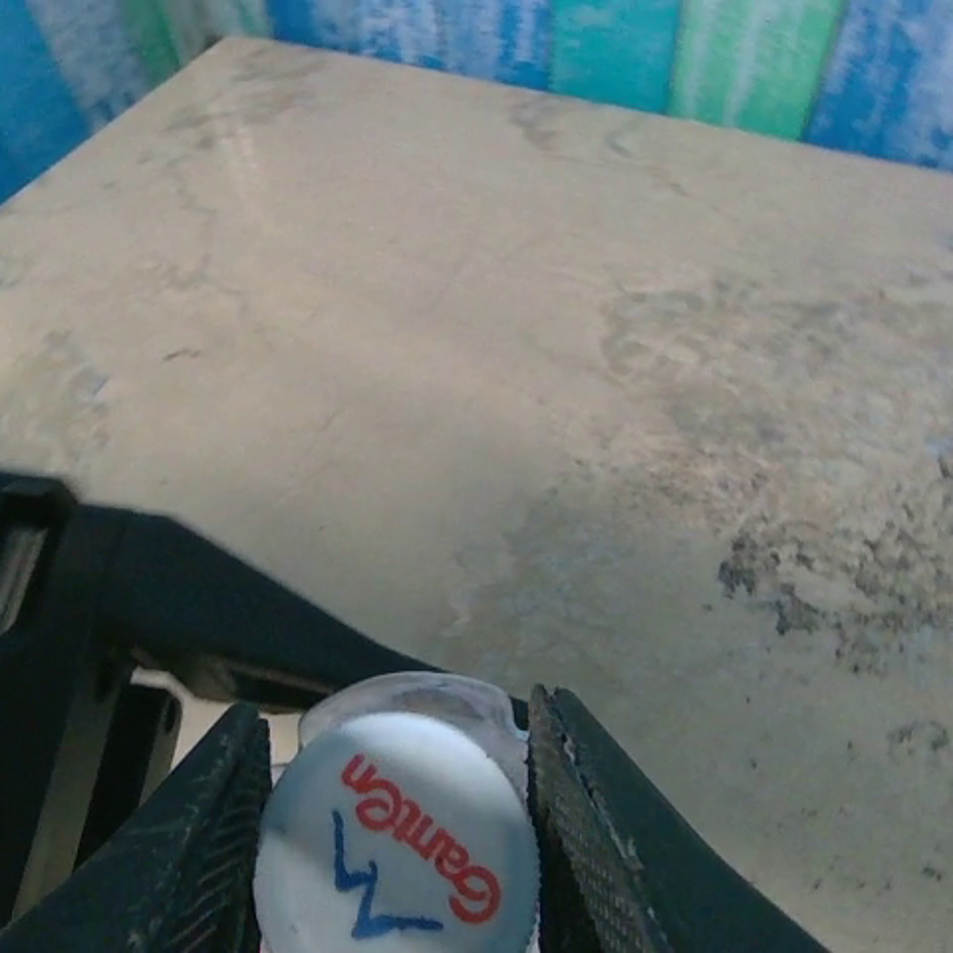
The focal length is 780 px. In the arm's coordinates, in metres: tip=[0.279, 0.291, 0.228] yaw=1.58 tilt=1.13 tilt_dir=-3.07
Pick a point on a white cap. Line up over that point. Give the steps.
White cap: pixel (394, 850)
Where the gripper would land: (401, 737)
Gap right in the image ~ 0.000 m
Gap up in the image ~ -0.015 m
Image right, in the arm's axes = (cos(yaw), sin(yaw)) = (cos(1.58), sin(1.58)) = (-0.009, 1.000)
Image up, in the arm's axes = (-sin(yaw), cos(yaw)) = (-1.000, -0.009)
Move = gap right * image right + gap up * image up = 0.000 * (-0.009, 1.000) + (-0.015) * (-1.000, -0.009) = (0.015, 0.000) m
Goal = tip + move = (0.279, 0.291) + (0.015, 0.000) = (0.294, 0.291) m
Distance to move = sqrt(0.015**2 + 0.000**2) = 0.015 m
Lined up already (within 0.02 m)? 0.015 < 0.02, so yes
